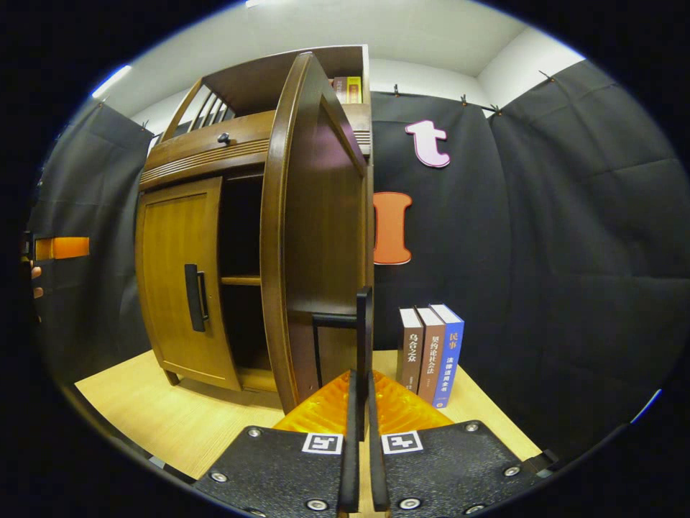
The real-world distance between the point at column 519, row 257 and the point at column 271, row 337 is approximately 107 centimetres.
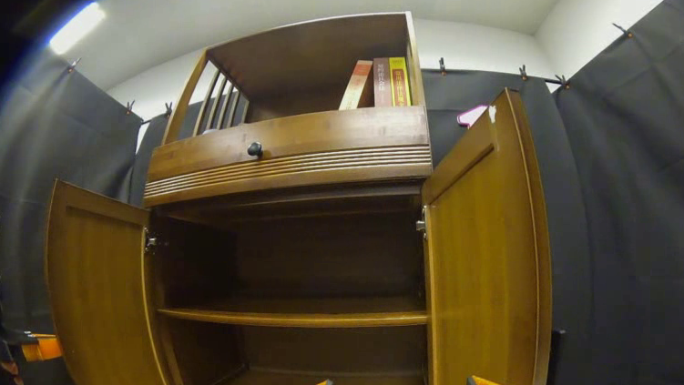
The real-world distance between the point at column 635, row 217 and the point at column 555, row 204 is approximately 33 centimetres.
